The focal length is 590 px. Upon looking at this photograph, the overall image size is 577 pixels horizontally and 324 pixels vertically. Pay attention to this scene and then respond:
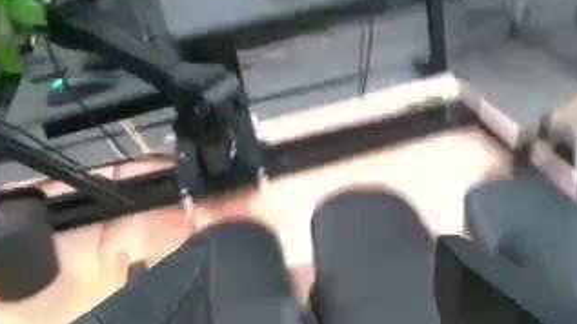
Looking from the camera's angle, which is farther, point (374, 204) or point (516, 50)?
point (516, 50)

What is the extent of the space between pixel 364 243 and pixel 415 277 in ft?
0.155

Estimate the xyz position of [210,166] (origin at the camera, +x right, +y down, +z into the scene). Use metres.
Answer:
(-0.109, 0.006, 0.822)

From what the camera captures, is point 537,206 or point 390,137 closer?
point 537,206

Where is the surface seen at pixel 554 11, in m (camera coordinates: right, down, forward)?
(1.568, -0.887, 3.512)

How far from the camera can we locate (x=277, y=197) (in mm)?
787

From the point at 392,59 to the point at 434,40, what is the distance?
29.8 cm

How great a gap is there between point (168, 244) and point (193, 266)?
665mm

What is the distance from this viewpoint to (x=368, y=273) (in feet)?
1.229

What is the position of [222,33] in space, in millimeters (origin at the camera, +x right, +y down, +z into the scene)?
(-118, -230, 1061)

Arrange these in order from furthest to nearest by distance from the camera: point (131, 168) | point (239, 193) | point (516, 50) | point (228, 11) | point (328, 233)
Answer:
point (516, 50)
point (228, 11)
point (131, 168)
point (239, 193)
point (328, 233)

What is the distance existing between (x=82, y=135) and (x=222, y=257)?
734mm

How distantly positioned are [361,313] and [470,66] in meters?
2.939

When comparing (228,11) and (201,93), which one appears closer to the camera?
(201,93)

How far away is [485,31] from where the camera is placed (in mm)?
3441

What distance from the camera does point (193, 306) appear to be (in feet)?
0.276

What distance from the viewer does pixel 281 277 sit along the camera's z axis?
1.250ft

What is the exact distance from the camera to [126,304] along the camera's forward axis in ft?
0.250

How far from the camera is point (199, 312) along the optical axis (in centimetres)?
8.9

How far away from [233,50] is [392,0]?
0.313m

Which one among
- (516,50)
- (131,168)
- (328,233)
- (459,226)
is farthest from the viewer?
(516,50)

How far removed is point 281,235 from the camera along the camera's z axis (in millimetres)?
714

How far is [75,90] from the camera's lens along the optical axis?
106.5cm
